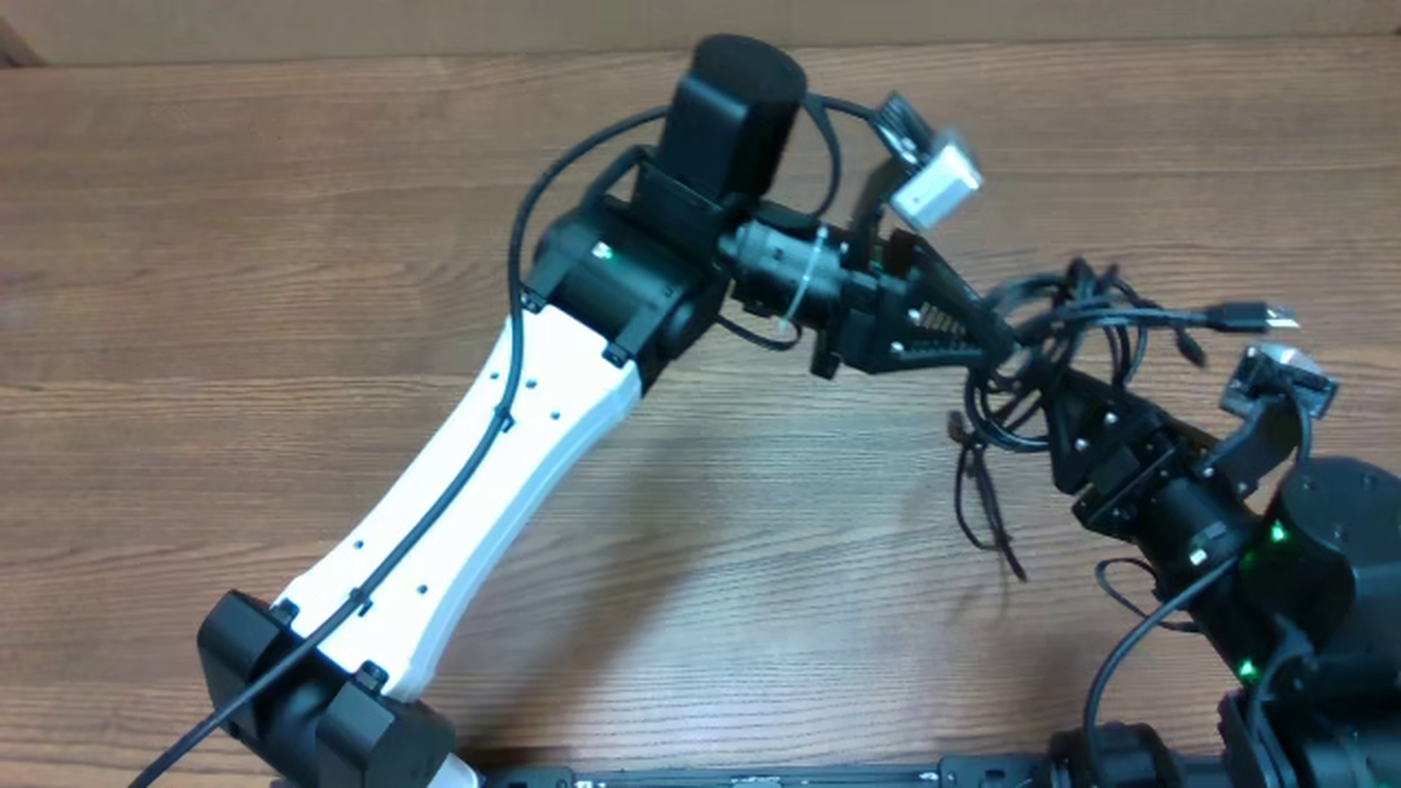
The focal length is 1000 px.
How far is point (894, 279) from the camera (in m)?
0.49
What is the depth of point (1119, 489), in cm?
51.6
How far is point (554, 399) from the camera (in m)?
0.44
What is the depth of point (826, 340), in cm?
50.6
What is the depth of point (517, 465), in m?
0.43
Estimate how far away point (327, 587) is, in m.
0.41
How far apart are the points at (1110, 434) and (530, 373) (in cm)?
32.0
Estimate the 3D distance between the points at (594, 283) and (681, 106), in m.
0.09
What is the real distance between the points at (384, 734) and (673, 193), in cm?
27.3
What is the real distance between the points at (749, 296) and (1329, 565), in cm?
29.0
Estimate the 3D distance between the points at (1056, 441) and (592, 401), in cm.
28.5
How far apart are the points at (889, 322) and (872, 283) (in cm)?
5.3
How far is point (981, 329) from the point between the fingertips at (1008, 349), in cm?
2.3
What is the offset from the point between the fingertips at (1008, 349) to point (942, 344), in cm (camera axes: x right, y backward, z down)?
-3.5, -0.2, -0.2
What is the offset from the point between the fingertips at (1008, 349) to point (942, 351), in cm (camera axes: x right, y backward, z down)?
-3.7, 0.4, 0.1
